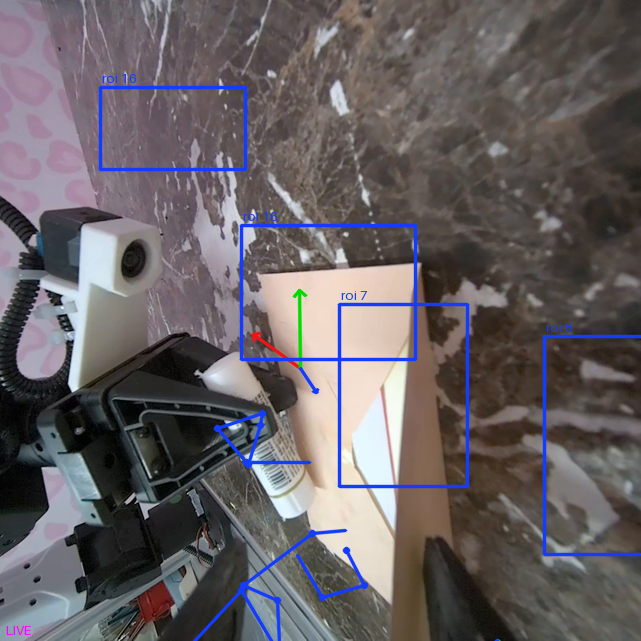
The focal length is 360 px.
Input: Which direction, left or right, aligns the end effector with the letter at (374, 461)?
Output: Right.
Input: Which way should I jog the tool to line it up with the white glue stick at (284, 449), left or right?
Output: Left.
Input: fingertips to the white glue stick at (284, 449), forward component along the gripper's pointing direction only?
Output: About 8.2 cm.
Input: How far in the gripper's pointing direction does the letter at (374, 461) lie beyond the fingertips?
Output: About 5.5 cm.
